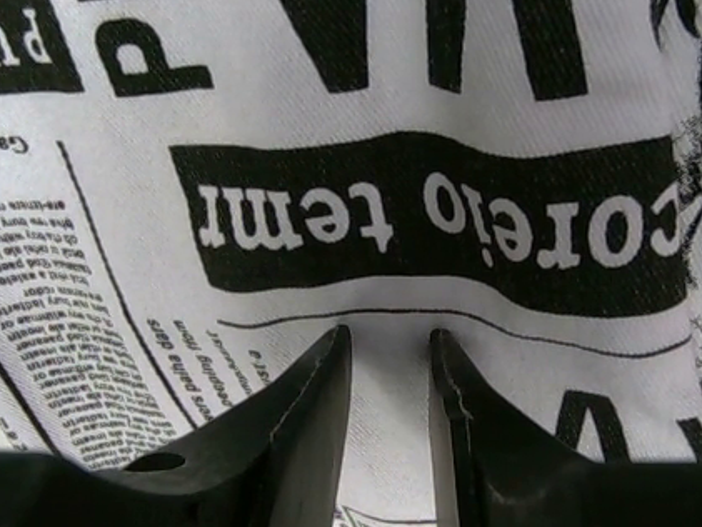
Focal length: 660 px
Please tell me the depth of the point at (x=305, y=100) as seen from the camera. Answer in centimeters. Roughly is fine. 12cm
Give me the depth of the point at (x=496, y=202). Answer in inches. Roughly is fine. 5in
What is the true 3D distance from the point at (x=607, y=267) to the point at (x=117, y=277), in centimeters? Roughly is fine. 11cm
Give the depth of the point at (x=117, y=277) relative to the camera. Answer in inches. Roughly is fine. 6in
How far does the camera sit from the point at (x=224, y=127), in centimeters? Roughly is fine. 13cm
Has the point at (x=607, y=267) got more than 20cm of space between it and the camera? Nope
